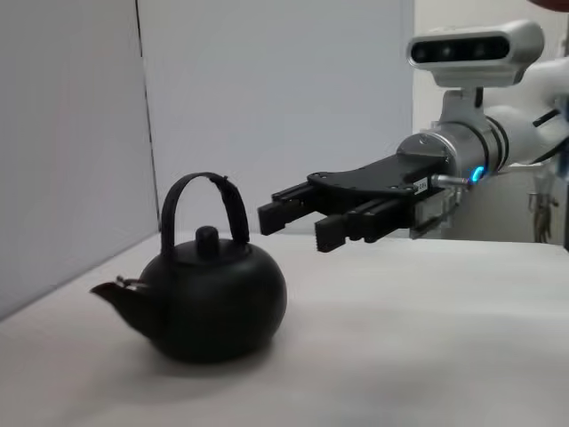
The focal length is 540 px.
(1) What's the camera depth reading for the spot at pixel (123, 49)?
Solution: 756 mm.
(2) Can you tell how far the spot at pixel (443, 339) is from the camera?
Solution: 484 mm.
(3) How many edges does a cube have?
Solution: Twelve edges
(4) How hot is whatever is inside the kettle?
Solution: The photo can't show the temperature of anything inside the kettle.
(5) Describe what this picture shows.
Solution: A black kettle with an arched handle sits on a white table, with a robot arm's black two-fingered gripper reaching in from the right and pale walls behind.
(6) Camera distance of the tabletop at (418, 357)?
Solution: 456 mm.
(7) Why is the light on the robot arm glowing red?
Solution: The glowing light on the robot arm is blue, not red.
